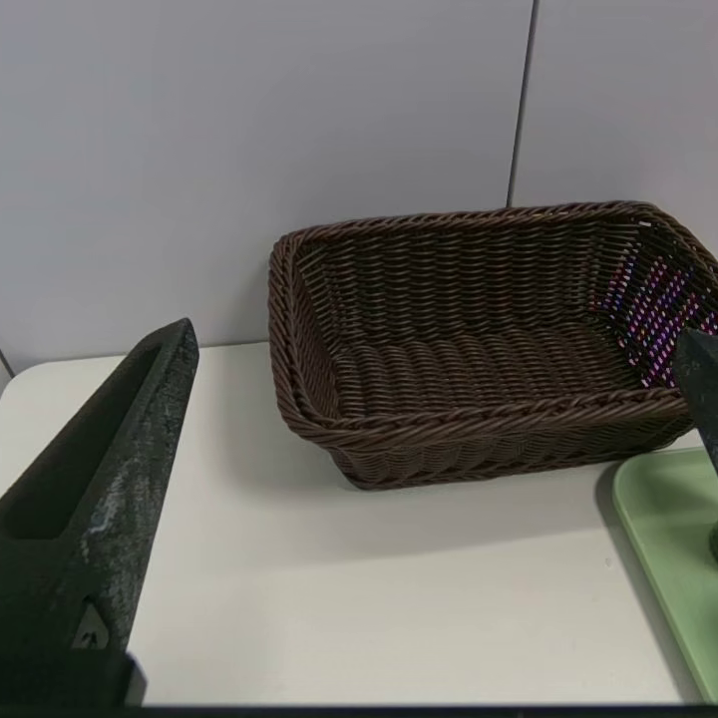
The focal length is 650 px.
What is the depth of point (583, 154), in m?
0.46
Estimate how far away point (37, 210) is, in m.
0.43
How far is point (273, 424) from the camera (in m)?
0.47
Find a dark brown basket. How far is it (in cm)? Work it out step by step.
Position in the image: (476, 327)
Edges: (513, 208), (539, 470)
Span in the image = √((539 − 513)² + (470 − 208)²) = 263 px
True span ≈ 19.1 cm
Distance = focal length × true span ÷ span in the image = 650 × 19.1 ÷ 263 = 47.2 cm
